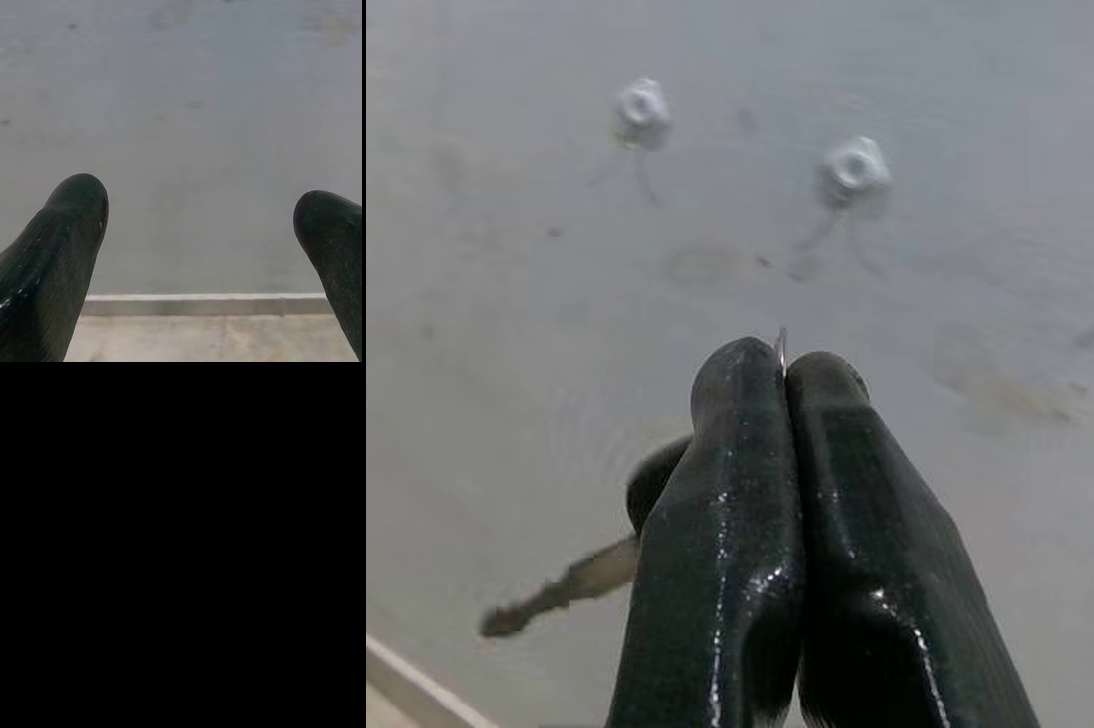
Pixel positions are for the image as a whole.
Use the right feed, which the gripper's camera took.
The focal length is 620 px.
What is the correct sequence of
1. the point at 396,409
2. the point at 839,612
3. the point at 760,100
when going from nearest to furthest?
the point at 839,612, the point at 760,100, the point at 396,409

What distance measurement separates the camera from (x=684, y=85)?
22.29 inches

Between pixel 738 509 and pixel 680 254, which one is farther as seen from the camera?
pixel 680 254

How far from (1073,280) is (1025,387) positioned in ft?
0.292

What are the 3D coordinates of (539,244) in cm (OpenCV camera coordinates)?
(-21.4, -13.4, 69.5)

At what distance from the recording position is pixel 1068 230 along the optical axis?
451mm

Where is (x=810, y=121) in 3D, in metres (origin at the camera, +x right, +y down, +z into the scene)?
(0.069, -0.205, 0.519)

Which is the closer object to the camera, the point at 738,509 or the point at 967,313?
the point at 738,509

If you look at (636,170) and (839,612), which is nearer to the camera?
(839,612)

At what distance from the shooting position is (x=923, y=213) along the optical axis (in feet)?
1.620

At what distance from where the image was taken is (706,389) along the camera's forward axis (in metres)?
0.084

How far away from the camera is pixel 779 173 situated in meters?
0.541

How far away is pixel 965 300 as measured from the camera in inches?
19.43

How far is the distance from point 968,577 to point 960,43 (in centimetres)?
50.1

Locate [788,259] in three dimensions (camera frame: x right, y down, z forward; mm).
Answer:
(53, -93, 554)

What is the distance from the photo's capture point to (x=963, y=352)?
0.503 meters

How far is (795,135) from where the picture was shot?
20.78 inches

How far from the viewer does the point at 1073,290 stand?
0.457 meters

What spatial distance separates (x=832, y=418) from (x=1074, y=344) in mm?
466

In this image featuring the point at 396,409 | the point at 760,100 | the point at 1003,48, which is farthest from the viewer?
the point at 396,409

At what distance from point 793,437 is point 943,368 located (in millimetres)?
472

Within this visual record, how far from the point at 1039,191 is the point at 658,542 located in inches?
19.03

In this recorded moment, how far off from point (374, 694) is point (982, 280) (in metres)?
1.126
